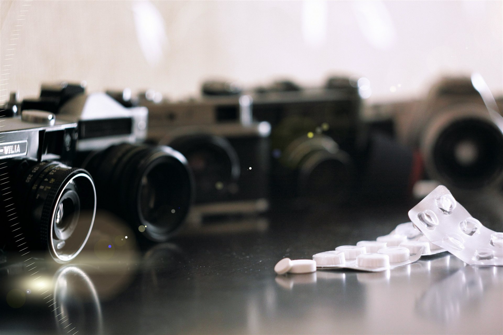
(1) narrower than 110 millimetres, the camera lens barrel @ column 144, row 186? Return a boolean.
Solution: True
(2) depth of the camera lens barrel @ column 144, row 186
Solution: ~422 millimetres.
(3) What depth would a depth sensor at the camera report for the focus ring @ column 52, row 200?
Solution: ~351 millimetres.
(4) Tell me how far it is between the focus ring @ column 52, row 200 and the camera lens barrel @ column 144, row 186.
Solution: ~78 millimetres.
